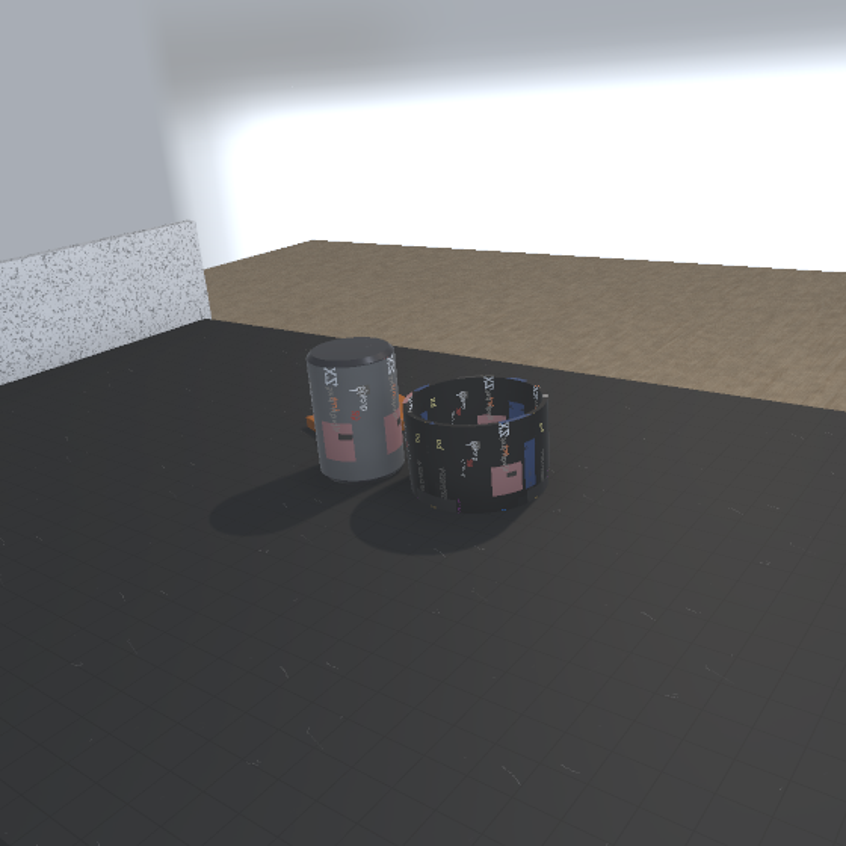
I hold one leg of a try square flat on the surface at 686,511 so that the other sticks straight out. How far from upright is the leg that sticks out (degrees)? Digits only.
0
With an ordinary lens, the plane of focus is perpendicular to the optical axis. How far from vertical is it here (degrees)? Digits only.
22
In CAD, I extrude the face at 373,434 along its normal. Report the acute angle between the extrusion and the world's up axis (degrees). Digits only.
90
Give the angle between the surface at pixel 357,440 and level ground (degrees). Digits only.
90
